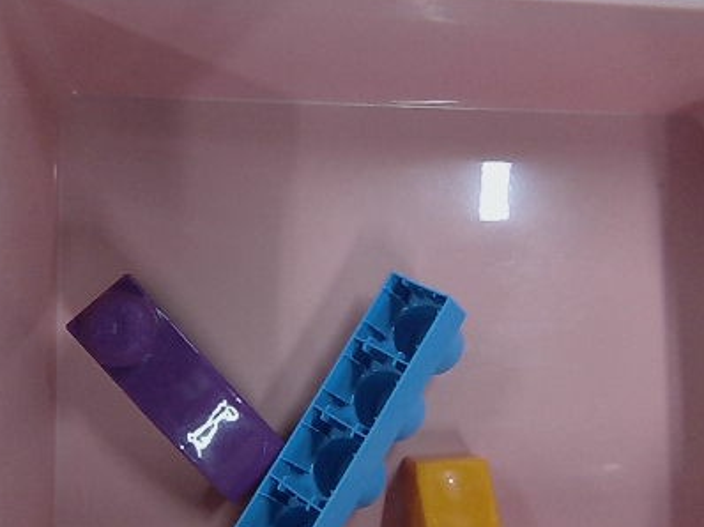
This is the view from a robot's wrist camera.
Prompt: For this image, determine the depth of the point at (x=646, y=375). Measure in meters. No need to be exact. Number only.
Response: 0.39

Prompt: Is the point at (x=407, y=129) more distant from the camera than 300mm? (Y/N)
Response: Y

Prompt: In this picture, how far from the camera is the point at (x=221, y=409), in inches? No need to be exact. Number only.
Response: 13

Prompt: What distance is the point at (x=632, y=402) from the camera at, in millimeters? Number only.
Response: 383

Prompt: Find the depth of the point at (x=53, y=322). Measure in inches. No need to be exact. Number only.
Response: 13

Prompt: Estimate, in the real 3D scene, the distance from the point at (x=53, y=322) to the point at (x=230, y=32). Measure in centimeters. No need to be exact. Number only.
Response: 14

